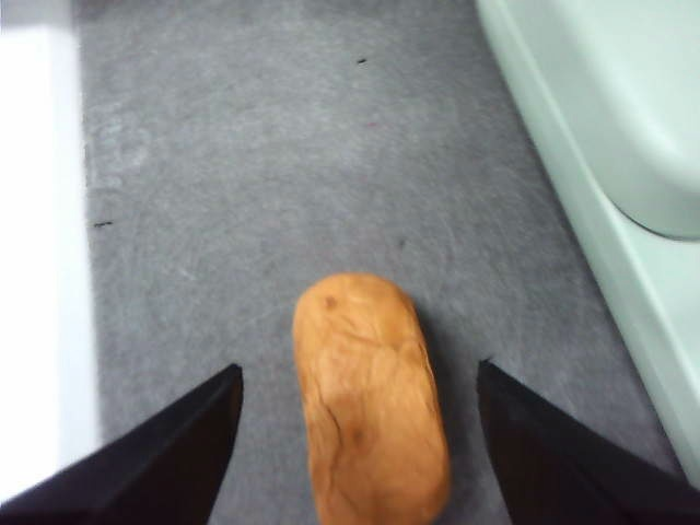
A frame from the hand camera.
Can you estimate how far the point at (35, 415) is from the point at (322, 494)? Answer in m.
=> 0.136 m
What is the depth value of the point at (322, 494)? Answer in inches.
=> 6.0 in
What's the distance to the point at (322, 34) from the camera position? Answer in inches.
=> 10.9 in
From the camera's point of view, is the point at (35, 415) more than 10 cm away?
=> yes
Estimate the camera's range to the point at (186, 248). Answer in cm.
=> 23.2 cm
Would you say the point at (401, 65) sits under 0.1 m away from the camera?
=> no
